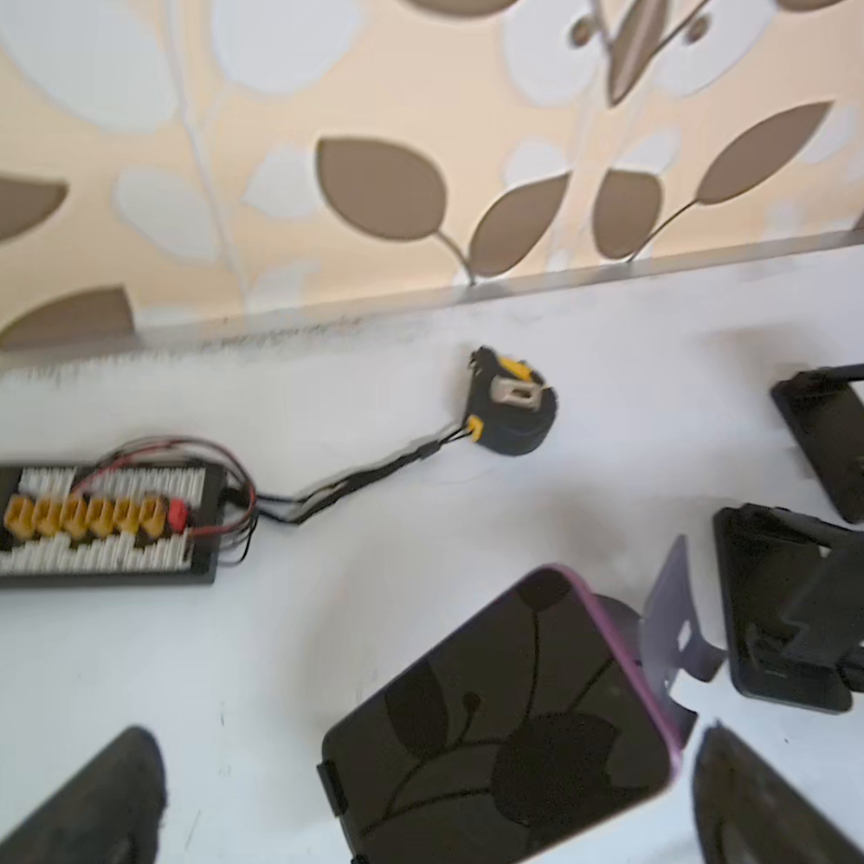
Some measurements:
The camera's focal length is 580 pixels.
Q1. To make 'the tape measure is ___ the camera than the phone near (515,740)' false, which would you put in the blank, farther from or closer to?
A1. closer to

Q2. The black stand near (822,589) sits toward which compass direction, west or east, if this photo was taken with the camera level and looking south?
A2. west

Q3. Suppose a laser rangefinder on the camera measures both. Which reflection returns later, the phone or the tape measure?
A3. the tape measure

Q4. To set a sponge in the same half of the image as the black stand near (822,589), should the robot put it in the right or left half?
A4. right

